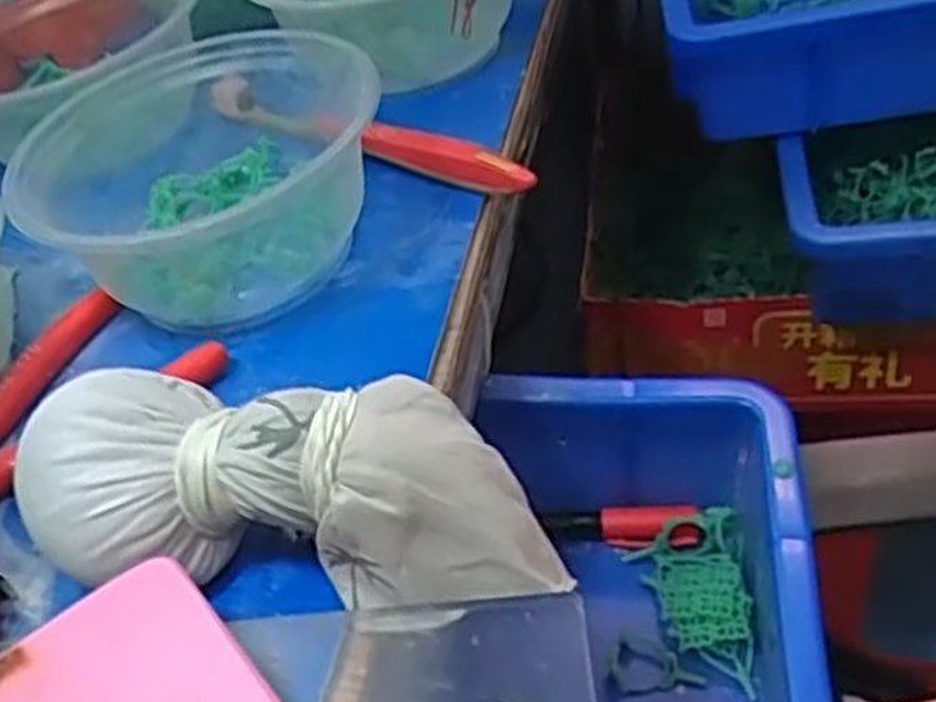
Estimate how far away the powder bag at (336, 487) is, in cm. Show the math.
Edges: (12, 487), (530, 502)
True size: about 13.8 cm
Size in pixels = sqrt((530 - 12)^2 + (502 - 487)^2) = 518 px
Focal length: about 1020 px
Depth = focal length * true size / size in pixels = 1020 * 13.8 / 518 = 27.2 cm
